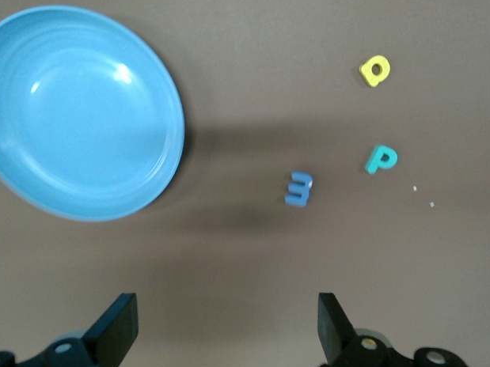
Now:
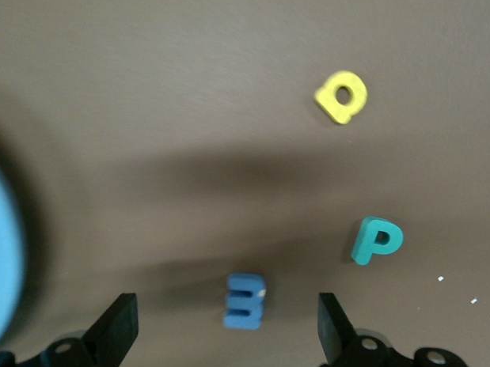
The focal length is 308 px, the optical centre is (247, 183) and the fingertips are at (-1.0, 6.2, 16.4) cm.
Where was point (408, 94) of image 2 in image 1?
[414, 72]
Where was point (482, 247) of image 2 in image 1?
[442, 170]
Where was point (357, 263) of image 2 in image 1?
[368, 172]
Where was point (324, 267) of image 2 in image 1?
[348, 173]
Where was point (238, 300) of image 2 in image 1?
[296, 187]
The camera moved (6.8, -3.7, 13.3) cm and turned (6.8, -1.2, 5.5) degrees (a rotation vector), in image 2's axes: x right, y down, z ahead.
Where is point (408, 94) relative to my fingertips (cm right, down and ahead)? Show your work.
Match in image 1: (414, 72)
Lens distortion: small
With the camera's turn undone = (414, 72) rotated by (-6.8, 1.2, -5.5) degrees = (407, 96)
Parallax in y = 96 - 94 = 2 px, too small to triangulate
Estimated depth ≈ 18.0 cm
Right of the camera = (x - centre x) · depth / focal length = (408 - 247) · 18.0 / 308 = 9.4 cm
Down from the camera = (y - centre y) · depth / focal length = (94 - 183) · 18.0 / 308 = -5.2 cm
Offset = (right, down, depth) - fingertips = (9.4, -5.2, 18.0) - (-1.0, 6.2, 16.4) = (10.4, -11.4, 1.6) cm
Between the fingers? no
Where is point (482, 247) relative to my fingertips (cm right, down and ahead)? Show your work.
Match in image 1: (442, 170)
Lens distortion: small
With the camera's turn undone = (442, 170) rotated by (-6.8, 1.2, -5.5) degrees = (450, 187)
Parallax in y = 187 - 247 = -60 px
Pixels from centre = 187 - 183 = 4 px
Depth = (focal length · move down - pixels from centre · move ahead) / parallax = (308 · (-3.7) - 4 · 13.3) / (-60) = (-1139.6 - 53.2) / (-60) = -1192.8 / (-60) = 19.9 cm
Right of the camera ≈ 15.4 cm
Down from the camera ≈ 4.1 cm
Offset = (right, down, depth) - fingertips = (15.4, 4.1, 19.9) - (-1.0, 6.2, 16.4) = (16.4, -2.1, 3.5) cm
Between the fingers? no
